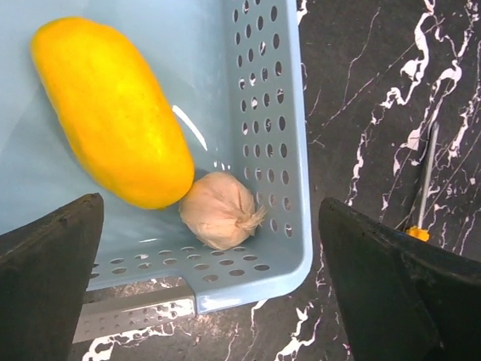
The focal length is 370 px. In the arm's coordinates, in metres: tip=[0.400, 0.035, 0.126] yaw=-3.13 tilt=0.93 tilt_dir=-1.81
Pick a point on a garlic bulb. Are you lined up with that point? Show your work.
Garlic bulb: at (217, 212)
Going straight down, the gripper lands at: (177, 193)
Offset right in the picture ≈ 0.024 m
Offset up in the picture ≈ -0.011 m
Picture right, in the arm's axes = (cos(yaw), sin(yaw)) = (cos(-3.13), sin(-3.13)) = (-1.000, -0.012)
Picture up, in the arm's axes = (-sin(yaw), cos(yaw)) = (0.012, -1.000)
Move = offset right × picture right + offset up × picture up = 0.024 × (-1.000, -0.012) + (-0.011) × (0.012, -1.000) = (-0.024, 0.011) m
Target = tip + move = (0.400, 0.035) + (-0.024, 0.011) = (0.376, 0.046) m
Distance to move = √((-0.024)² + 0.011²) = 0.026 m
Lined up (within 0.02 m)? 0.026 ≥ 0.02, so no
